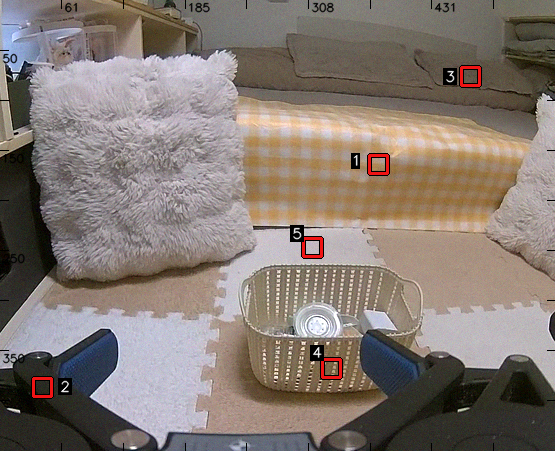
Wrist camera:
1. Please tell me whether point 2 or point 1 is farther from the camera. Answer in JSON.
{"value": "point 1"}
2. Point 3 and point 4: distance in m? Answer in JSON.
{"value_m": 2.000}
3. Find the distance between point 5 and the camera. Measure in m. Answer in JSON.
{"value_m": 0.701}
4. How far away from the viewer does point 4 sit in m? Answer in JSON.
{"value_m": 0.361}
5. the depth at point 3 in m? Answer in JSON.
{"value_m": 1.749}
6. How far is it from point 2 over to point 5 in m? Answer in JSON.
{"value_m": 0.646}
